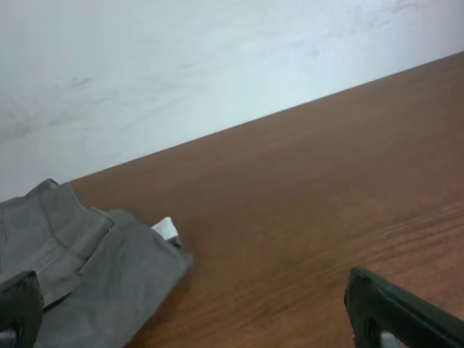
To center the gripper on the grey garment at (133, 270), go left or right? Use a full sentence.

To line up with the grey garment at (133, 270), the gripper must shift left.

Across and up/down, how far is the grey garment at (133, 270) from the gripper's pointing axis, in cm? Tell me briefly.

Move 5.6 centimetres left and 12.9 centimetres down.

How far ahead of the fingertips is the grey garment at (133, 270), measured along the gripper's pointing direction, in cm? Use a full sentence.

Ignoring sideways offset, the grey garment at (133, 270) is ahead of the fingertips along the approach axis by 14.5 centimetres.

